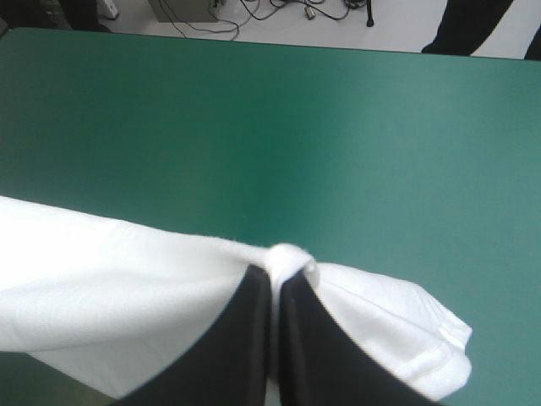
Check whether the distance from the camera to the surface at column 444, row 219 exceeds 20 cm. Answer yes or no. -> yes
How far from the camera would you say the surface at column 34, row 140 is (centimeters)? -> about 69.4 cm
Range to the surface at column 323, row 260 (centimeters)? -> about 48.4 cm
Does the surface at column 435, row 198 or the surface at column 215, row 390 sit farther from the camera? -> the surface at column 435, row 198
In terms of distance to the camera, which is greater: the surface at column 450, row 293 or the surface at column 254, row 301? -> the surface at column 450, row 293
What distance is there between the surface at column 254, row 301 and the surface at column 450, row 293 (centimeters)? -> about 40.4 cm
